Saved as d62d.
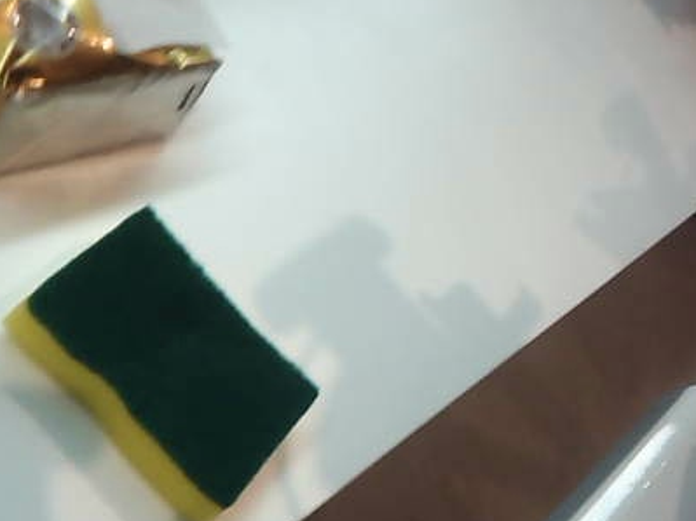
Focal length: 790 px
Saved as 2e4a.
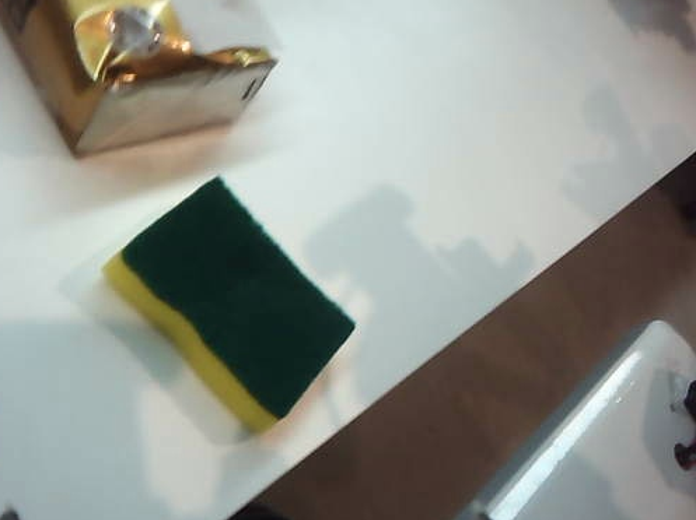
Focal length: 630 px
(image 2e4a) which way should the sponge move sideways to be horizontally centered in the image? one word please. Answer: right
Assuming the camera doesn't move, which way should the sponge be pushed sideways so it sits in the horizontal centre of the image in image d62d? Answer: right
